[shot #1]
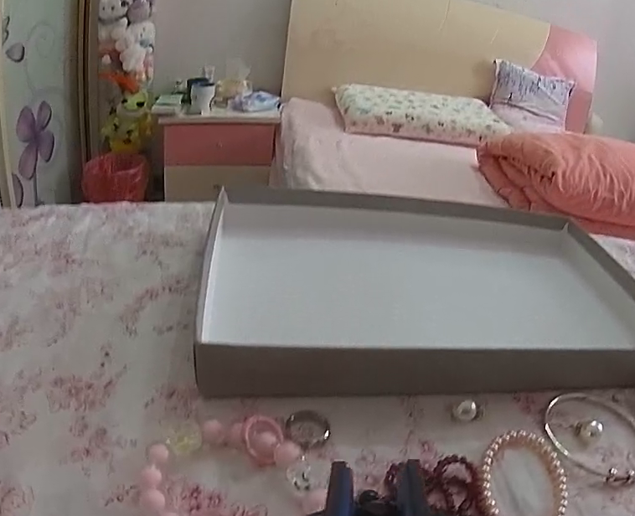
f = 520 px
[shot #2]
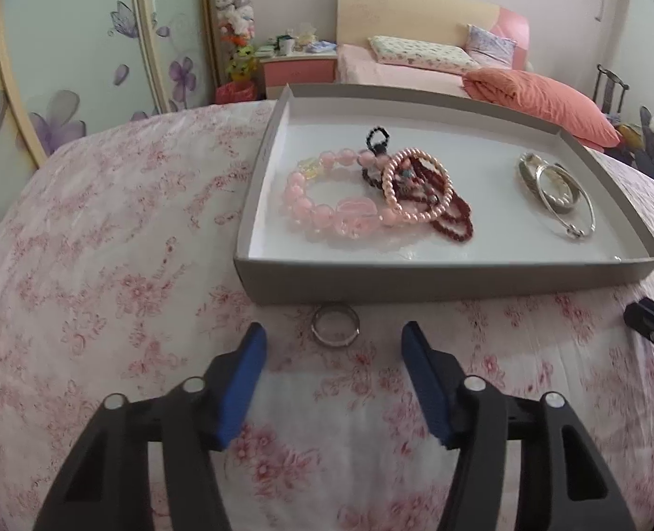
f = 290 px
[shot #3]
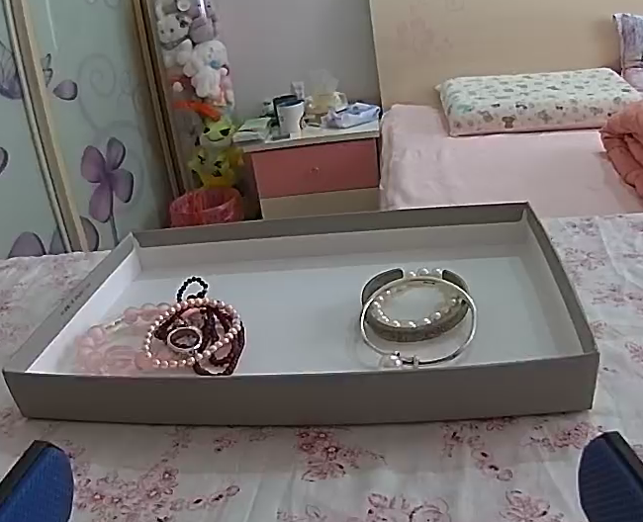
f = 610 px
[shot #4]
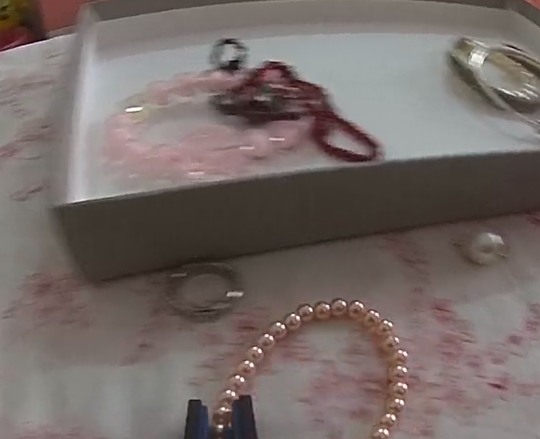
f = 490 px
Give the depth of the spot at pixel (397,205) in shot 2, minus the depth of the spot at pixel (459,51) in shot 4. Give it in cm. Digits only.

-11.6

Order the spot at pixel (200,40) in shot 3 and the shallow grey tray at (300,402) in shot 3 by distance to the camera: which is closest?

shallow grey tray at (300,402) in shot 3

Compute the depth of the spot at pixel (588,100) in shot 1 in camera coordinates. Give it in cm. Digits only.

227.5

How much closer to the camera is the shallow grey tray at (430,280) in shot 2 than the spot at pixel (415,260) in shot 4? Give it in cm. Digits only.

4.9

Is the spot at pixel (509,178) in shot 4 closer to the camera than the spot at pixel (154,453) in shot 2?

no

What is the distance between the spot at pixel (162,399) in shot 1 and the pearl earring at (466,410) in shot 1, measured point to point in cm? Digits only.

16.1

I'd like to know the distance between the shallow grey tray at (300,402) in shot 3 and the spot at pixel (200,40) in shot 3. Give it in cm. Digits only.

206.6

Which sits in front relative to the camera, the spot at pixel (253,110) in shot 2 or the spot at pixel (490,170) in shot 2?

spot at pixel (490,170) in shot 2

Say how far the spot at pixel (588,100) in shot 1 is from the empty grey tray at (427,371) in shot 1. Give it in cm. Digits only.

254.8

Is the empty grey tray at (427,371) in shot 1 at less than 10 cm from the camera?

no

